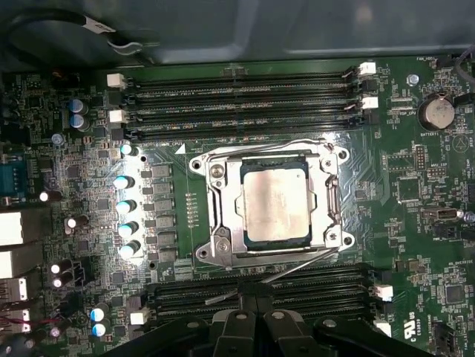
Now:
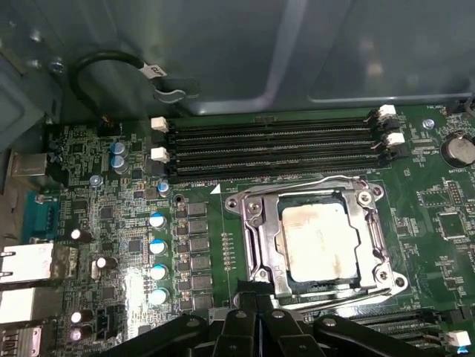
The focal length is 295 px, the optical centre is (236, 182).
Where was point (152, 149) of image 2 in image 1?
[110, 112]
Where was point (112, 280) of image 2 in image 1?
[85, 234]
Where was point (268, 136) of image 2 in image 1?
[236, 93]
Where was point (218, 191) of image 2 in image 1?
[183, 151]
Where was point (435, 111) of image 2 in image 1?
[424, 65]
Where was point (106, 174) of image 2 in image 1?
[68, 131]
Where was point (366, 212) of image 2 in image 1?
[327, 177]
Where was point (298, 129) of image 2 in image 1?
[270, 85]
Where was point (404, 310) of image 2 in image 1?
[346, 264]
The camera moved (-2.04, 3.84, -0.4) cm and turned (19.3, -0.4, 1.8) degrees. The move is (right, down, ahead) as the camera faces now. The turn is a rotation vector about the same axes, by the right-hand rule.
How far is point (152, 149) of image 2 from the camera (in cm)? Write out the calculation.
In image 1: (110, 112)
Lens distortion: small
Without the rotation = (110, 112) rotated by (-19.3, 0.4, -1.8) degrees = (114, 217)
Shift in y = 217 − 149 = 68 px
Pixels from centre = 217 − 182 = 35 px
Depth = (focal length × move down − pixels from centre × move ahead) ÷ shift = (295 × 3.84 − 35 × (-0.4)) ÷ 68 = (1132.8 − (-14)) ÷ 68 = 1146.8 ÷ 68 = 16.9 cm
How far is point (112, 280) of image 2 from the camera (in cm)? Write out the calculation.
In image 1: (85, 234)
Lens distortion: small
Without the rotation = (85, 234) rotated by (-19.3, 0.4, -1.8) degrees = (71, 353)
Shift in y = 353 − 280 = 73 px
Pixels from centre = 353 − 182 = 171 px
Depth = (focal length × move down − pixels from centre × move ahead) ÷ shift = (295 × 3.84 − 171 × (-0.4)) ÷ 73 = (1132.8 − (-68.4)) ÷ 73 = 1201.2 ÷ 73 = 16.5 cm
